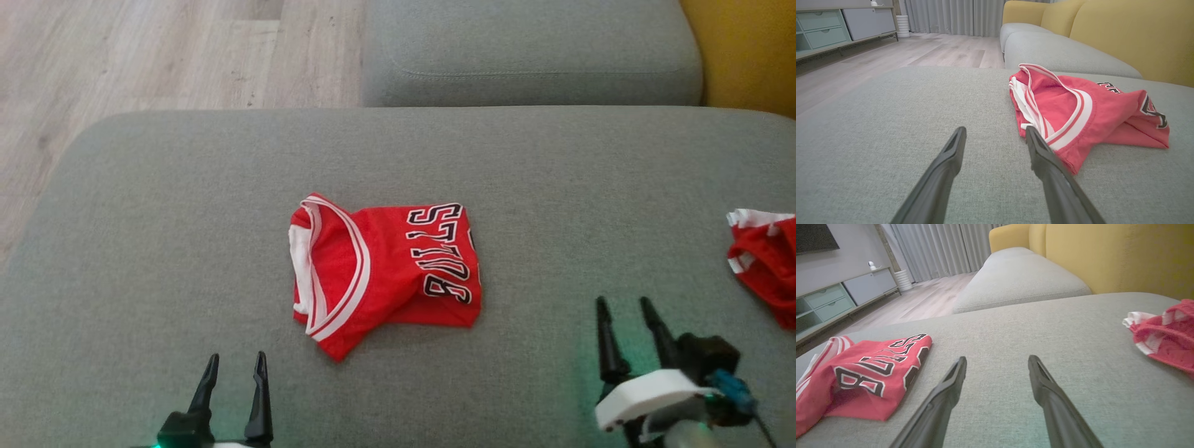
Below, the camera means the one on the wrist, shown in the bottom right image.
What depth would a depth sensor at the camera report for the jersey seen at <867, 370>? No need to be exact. About 7 inches.
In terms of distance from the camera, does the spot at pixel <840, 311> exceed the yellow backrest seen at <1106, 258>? Yes.
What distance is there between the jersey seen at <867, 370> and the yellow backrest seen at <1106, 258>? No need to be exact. Roughly 27 inches.
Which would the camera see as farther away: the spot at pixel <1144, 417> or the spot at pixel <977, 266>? I think the spot at pixel <977, 266>.
